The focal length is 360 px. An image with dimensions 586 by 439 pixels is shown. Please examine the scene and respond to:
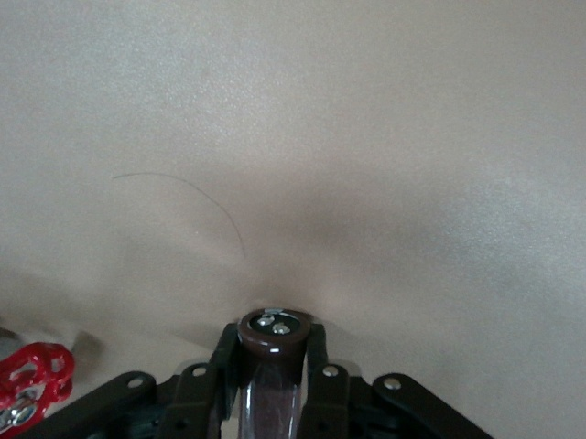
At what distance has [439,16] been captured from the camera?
13.7 cm

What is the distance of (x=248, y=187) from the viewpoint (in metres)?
0.15

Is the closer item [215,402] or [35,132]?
[215,402]

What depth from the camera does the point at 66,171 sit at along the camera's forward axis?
0.15 meters

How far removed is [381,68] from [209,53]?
0.226ft

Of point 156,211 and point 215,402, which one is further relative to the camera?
point 156,211

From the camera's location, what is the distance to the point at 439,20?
5.40 inches

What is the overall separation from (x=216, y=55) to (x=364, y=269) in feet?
0.36

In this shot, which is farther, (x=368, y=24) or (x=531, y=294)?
(x=531, y=294)

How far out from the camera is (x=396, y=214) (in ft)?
0.50

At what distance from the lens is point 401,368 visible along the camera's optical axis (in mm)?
166

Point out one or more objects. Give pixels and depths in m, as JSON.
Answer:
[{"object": "bare table", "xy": [366, 137], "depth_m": 0.146}, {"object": "electrolytic capacitor", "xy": [274, 366], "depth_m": 0.136}, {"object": "red valve handle", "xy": [32, 389], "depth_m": 0.139}]

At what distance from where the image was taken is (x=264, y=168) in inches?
5.87

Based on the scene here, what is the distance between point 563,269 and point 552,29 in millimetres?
100

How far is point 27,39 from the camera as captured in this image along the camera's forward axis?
0.14 meters

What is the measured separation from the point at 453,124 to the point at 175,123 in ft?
0.38

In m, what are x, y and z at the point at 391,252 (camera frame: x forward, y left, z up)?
(0.156, -0.042, -0.013)

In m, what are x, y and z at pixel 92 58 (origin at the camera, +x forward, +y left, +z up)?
(0.142, 0.082, 0.066)
